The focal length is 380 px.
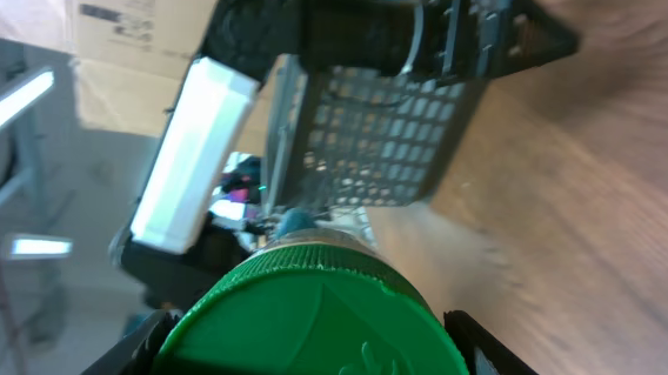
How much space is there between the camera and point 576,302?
14.77 inches

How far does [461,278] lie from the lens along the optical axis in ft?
1.81

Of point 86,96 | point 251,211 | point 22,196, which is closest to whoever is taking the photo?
point 86,96

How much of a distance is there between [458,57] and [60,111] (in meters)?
4.90

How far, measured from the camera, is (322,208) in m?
0.63

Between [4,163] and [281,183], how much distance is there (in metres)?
4.94

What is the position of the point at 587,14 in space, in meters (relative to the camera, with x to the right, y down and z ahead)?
(0.275, -0.188, 0.422)

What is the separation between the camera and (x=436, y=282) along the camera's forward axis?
611 millimetres

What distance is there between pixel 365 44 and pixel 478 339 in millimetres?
273

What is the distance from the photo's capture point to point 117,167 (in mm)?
4386

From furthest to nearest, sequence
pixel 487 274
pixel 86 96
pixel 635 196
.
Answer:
pixel 86 96, pixel 487 274, pixel 635 196

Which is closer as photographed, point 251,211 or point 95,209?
point 251,211

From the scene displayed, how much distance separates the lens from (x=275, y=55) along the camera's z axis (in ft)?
0.97

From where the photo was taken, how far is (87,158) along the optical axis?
14.051 feet

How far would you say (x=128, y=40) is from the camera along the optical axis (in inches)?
32.52

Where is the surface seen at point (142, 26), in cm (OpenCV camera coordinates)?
(-41.9, -35.3, 82.1)

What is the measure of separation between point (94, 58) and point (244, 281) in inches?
37.96

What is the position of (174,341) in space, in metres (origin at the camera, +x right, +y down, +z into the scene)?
(-0.030, 0.029, 0.070)

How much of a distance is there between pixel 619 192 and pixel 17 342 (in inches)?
239.94

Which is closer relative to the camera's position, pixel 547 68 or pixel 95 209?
pixel 547 68

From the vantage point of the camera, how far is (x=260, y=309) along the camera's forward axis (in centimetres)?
6.9

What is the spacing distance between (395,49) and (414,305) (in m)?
0.28

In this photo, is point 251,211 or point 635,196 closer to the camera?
point 635,196
